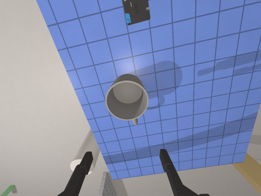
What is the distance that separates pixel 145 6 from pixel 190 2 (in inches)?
3.89

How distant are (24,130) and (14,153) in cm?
54.1

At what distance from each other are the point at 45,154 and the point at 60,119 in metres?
0.77

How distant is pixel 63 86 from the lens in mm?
1205

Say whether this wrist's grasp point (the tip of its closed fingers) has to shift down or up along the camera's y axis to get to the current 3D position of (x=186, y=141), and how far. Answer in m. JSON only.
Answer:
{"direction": "down", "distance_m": 0.090}

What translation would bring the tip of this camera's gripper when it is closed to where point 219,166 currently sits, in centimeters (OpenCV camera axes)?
(151.9, 108.1, 159.5)

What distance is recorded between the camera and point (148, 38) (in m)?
0.25

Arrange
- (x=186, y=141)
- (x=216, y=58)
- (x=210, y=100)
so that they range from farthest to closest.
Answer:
1. (x=186, y=141)
2. (x=210, y=100)
3. (x=216, y=58)

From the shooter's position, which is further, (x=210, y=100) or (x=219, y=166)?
(x=219, y=166)

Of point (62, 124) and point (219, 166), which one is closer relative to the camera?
point (62, 124)

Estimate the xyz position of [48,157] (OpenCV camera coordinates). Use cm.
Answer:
(-131.6, 94.4, 162.7)

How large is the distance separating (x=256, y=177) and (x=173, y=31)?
1.52 meters

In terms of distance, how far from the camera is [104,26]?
23.8 cm

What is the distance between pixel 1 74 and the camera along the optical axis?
114.9cm

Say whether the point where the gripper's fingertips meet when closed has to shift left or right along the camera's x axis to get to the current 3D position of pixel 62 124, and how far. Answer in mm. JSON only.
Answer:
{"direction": "left", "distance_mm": 934}

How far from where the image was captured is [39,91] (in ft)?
4.02

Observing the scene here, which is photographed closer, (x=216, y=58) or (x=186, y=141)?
(x=216, y=58)

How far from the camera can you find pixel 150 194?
2020 millimetres

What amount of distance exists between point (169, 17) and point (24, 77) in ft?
5.27

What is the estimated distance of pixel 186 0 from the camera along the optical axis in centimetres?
22.0

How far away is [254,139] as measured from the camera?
1.51 m

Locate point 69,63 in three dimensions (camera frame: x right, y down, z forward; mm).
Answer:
(-159, -92, 267)

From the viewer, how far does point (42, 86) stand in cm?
120.4

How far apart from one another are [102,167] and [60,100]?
1288 millimetres

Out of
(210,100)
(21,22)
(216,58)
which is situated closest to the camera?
(216,58)

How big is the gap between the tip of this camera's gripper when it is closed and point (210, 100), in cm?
31.5

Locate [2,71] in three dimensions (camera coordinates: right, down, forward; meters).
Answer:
(-1.433, -0.295, 1.139)
